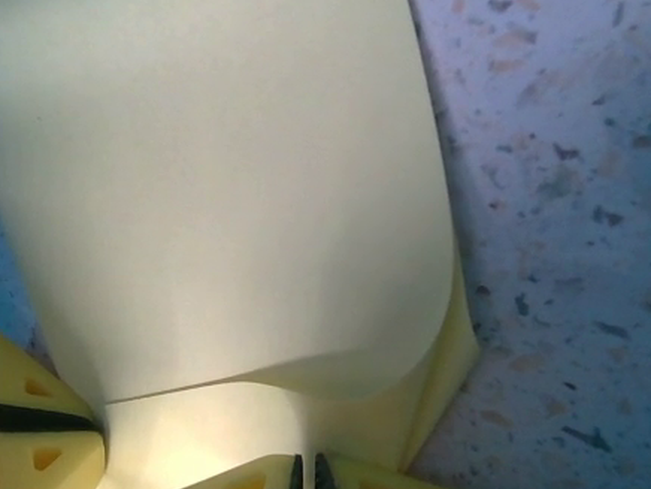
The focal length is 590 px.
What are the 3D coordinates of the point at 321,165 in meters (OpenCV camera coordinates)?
(-0.001, -0.011, 0.082)

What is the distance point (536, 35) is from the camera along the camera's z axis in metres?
0.065

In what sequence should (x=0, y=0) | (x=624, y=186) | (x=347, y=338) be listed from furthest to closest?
(x=0, y=0)
(x=347, y=338)
(x=624, y=186)

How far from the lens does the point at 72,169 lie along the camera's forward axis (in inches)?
4.38

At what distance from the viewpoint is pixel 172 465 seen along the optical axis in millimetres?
112

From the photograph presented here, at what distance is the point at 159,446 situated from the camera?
0.370 feet

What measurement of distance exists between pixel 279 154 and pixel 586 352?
48 mm

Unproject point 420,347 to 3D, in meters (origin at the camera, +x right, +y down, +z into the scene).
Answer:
(0.013, 0.014, 0.079)

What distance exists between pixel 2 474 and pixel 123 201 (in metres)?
0.053

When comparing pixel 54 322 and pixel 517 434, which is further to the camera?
pixel 54 322

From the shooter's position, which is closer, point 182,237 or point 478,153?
point 478,153

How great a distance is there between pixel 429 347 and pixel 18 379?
8.7 cm

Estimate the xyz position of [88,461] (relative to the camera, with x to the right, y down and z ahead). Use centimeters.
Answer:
(-4.8, 4.4, 11.5)

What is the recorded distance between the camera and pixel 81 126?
0.352 feet

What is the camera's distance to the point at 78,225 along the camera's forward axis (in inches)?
4.46

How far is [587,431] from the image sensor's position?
0.070 m

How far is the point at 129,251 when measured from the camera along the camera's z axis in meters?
0.107

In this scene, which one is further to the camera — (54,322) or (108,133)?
(54,322)

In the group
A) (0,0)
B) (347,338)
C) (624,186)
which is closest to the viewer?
(624,186)

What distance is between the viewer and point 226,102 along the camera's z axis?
0.089 m

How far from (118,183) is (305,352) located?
4.7 cm

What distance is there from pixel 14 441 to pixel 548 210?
0.101 meters
